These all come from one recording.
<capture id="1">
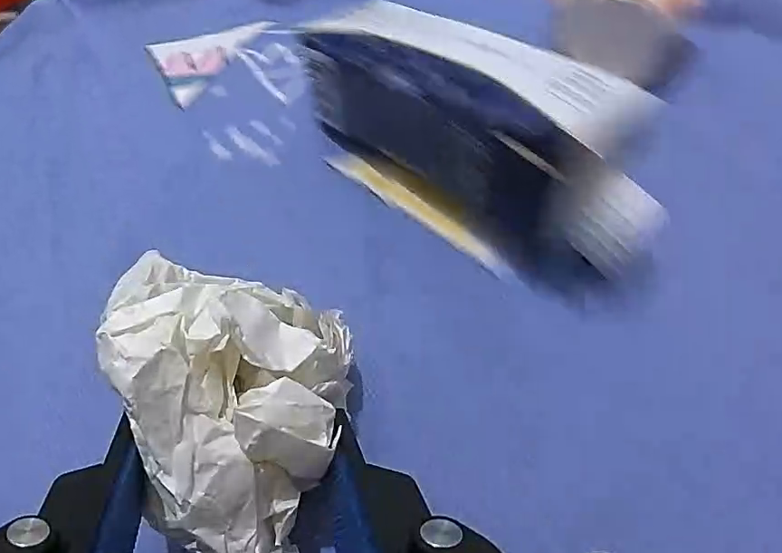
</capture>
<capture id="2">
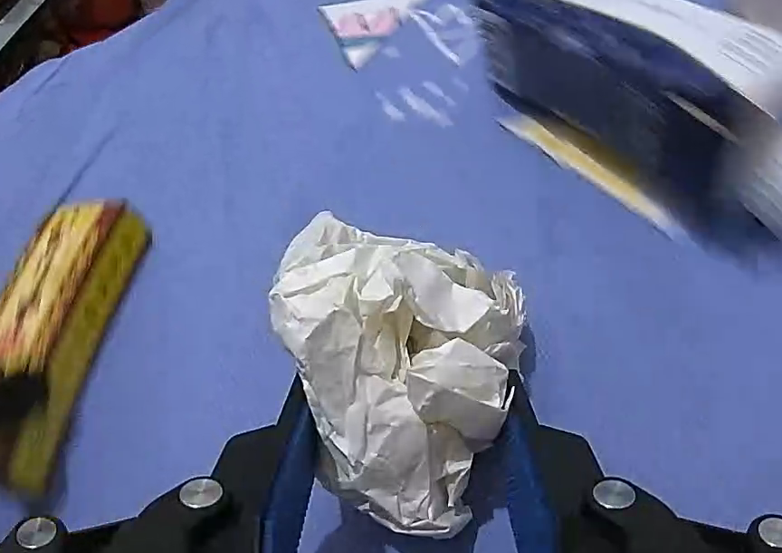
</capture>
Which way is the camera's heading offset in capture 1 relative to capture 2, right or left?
right
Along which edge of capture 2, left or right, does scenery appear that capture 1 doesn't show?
left
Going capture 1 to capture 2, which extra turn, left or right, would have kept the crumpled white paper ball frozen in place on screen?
right
